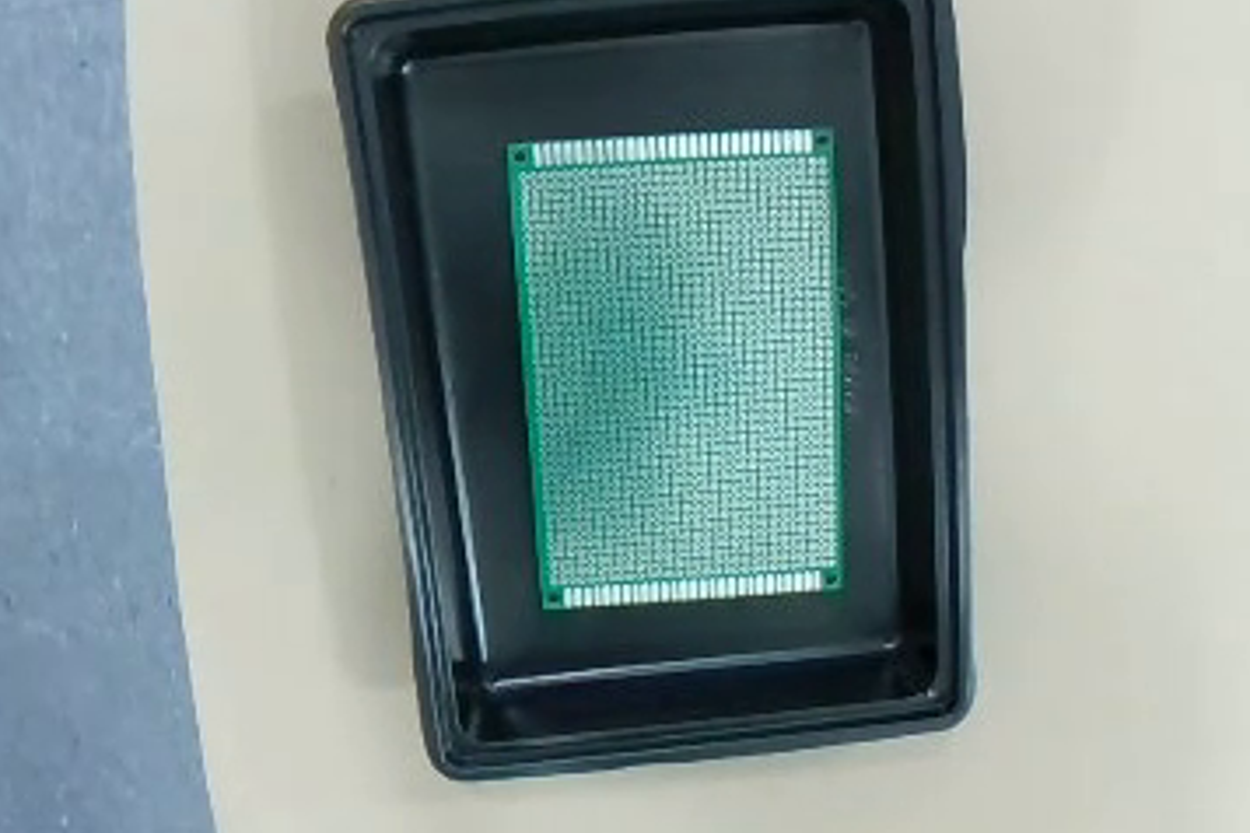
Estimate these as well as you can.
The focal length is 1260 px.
So between the shallow black rectangular plastic tray at <460, 71> and the pale green gridded board at <677, 257>, which one is the smaller item in reality?
(a) the pale green gridded board
(b) the shallow black rectangular plastic tray
=> a
In this wrist-camera shot, is the pale green gridded board at <677, 257> to the right or the left of the shallow black rectangular plastic tray at <460, 71>?
(a) right
(b) left
=> a
Which direction on screen, down or up, brings the shallow black rectangular plastic tray at <460, 71> to the pale green gridded board at <677, 257>?
(a) up
(b) down
=> b
